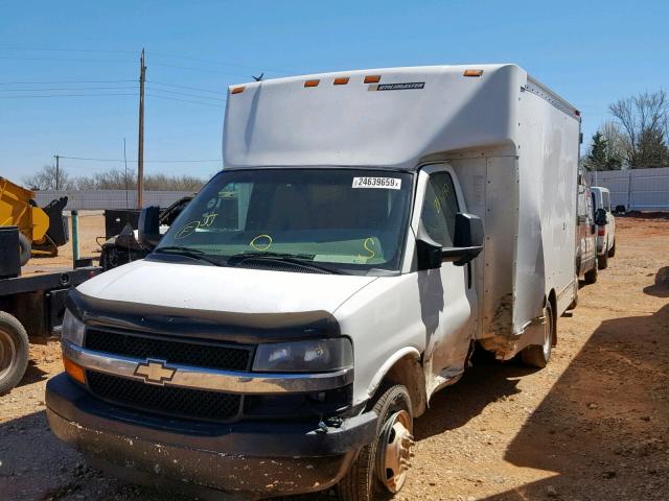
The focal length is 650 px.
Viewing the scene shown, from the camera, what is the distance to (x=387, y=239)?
427 centimetres

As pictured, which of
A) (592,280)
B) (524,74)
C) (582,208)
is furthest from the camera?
(592,280)

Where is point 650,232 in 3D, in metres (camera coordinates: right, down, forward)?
(14.03, -0.81, 28.80)

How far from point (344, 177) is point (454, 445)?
7.50 feet

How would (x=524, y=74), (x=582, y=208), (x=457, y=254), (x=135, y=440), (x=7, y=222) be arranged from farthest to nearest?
(x=7, y=222) → (x=582, y=208) → (x=524, y=74) → (x=457, y=254) → (x=135, y=440)

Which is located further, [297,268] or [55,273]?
[55,273]

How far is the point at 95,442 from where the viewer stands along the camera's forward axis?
356 centimetres

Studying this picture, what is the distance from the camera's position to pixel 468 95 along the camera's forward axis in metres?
5.08

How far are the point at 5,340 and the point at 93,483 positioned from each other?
2.52 meters

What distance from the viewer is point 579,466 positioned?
188 inches

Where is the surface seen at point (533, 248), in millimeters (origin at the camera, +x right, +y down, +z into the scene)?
(1869, -15, 6090)

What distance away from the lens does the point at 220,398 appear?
3.37 metres

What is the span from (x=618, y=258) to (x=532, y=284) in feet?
47.7

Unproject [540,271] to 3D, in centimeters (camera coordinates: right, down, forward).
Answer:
(206, 21, 646)

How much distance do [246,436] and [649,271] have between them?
1473 cm

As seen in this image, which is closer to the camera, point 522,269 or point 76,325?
point 76,325

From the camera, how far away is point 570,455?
4.98 meters

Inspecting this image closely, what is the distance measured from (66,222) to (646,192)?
34621mm

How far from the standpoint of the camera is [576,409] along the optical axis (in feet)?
19.9

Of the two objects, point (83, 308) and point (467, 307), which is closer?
point (83, 308)

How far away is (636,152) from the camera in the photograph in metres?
58.2

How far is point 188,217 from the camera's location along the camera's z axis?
4848 mm

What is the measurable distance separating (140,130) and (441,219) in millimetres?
30855
